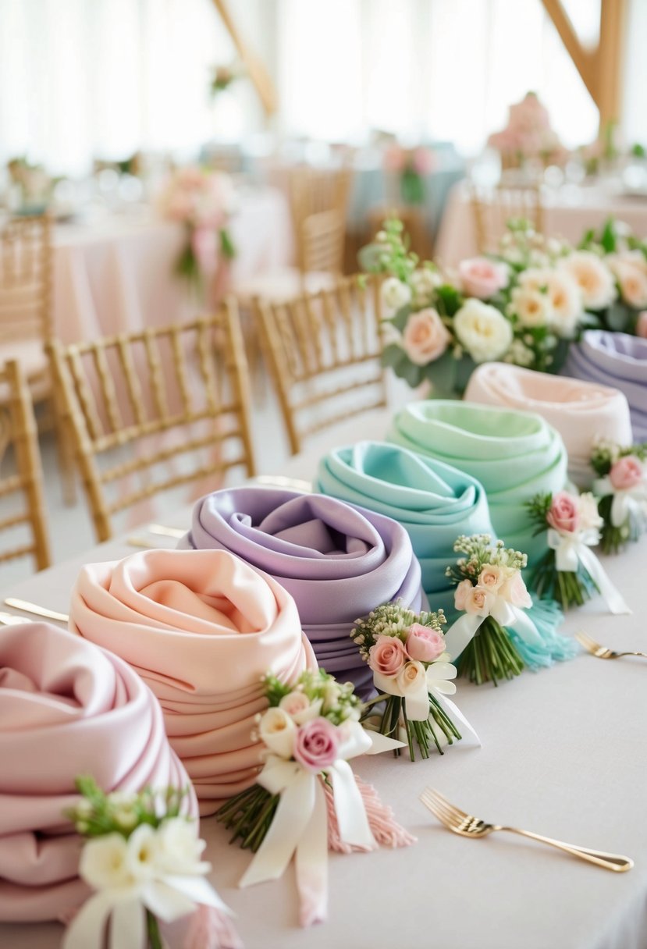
<question>wondering how long the gold fork at x=485, y=829 is
(in meters) Number only.</question>
<answer>0.18</answer>
<question>Planning a pinch grasp: is the small bouquet at x=306, y=787 narrower than the 0.3 meters finger gap?</question>
<answer>yes</answer>
<question>Find the real distance, not the image one, between the gold fork at x=485, y=829 and the small bouquet at x=306, y=787. (in meters) Number only.</question>
<answer>0.15</answer>
